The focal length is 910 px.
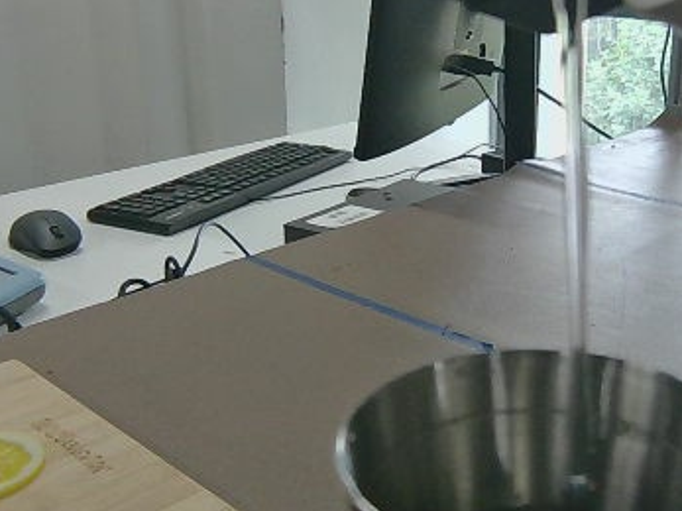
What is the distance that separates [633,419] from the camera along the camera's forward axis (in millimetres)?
136

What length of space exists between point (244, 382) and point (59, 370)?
0.121 meters

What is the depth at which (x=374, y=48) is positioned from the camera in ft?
3.037

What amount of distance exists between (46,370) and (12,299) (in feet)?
1.141

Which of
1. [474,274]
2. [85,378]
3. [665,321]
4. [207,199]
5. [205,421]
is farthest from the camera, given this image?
[207,199]

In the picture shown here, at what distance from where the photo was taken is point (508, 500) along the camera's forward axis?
0.464 ft

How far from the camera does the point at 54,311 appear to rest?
967 millimetres

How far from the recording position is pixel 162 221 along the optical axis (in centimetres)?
119.2

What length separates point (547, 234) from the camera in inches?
33.08

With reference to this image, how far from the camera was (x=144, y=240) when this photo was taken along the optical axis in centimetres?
116.3

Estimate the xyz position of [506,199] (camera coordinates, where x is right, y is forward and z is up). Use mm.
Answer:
(173, 946, 59)

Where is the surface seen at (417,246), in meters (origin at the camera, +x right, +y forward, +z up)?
(0.068, 0.815, 0.008)

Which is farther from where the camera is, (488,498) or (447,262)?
(447,262)

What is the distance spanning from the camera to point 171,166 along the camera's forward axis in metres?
1.509

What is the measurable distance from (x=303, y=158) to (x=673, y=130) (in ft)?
1.895

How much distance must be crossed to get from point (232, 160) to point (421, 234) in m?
0.681

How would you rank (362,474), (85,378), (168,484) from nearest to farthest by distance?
1. (362,474)
2. (168,484)
3. (85,378)

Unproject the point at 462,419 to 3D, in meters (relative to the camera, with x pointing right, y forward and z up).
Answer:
(0.019, 0.139, -0.025)

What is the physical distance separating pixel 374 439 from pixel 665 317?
22.72 inches

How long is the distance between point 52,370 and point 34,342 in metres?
0.051

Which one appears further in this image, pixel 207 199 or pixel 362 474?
pixel 207 199

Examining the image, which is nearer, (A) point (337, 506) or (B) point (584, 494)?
(B) point (584, 494)

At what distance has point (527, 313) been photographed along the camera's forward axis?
2.207ft
